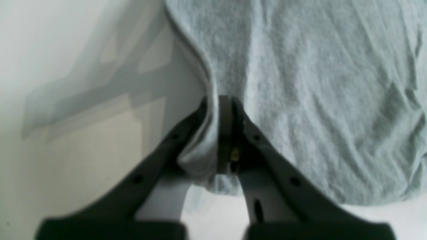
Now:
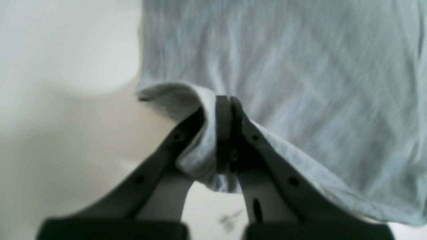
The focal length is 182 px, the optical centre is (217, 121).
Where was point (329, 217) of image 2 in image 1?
on the gripper
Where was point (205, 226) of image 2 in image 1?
out of view
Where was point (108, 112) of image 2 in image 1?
[30, 66]
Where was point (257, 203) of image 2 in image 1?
on the gripper
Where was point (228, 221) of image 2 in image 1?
out of view
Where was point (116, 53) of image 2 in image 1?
out of view
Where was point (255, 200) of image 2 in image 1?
on the gripper
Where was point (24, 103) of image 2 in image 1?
out of view
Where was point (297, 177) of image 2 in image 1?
on the gripper
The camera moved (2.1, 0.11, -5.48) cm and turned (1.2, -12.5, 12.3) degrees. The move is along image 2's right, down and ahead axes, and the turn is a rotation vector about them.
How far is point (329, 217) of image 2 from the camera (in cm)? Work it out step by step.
Match in image 1: it moves with the camera, so can't triangulate
Depth by eye ≈ 5.1 cm
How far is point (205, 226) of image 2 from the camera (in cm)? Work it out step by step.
Match in image 1: out of view, so can't triangulate
Depth by eye ≈ 14.9 cm
